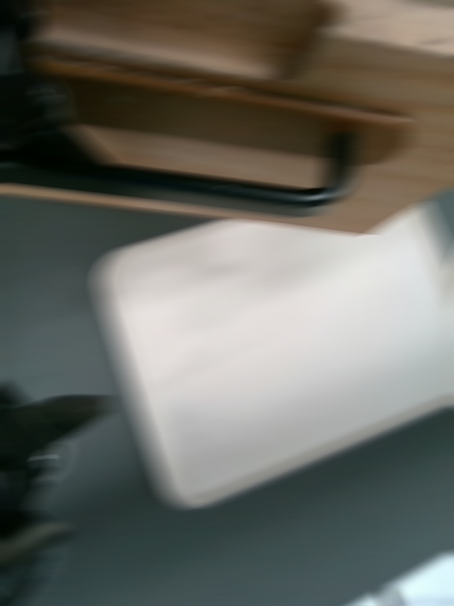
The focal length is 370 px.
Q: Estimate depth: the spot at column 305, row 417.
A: 39.7 cm.
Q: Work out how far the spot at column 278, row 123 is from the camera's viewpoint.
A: 13.9 cm.
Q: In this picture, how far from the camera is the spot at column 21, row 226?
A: 39.1 cm.
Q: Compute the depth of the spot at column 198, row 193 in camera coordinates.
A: 12.1 cm.
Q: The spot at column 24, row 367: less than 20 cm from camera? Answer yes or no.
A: No.
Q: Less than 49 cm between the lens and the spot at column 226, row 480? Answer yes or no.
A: Yes.
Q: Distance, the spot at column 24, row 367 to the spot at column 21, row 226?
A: 15.1 cm.
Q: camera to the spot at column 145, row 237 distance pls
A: 40.5 cm.
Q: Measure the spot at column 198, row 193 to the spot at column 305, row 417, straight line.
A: 33.2 cm.
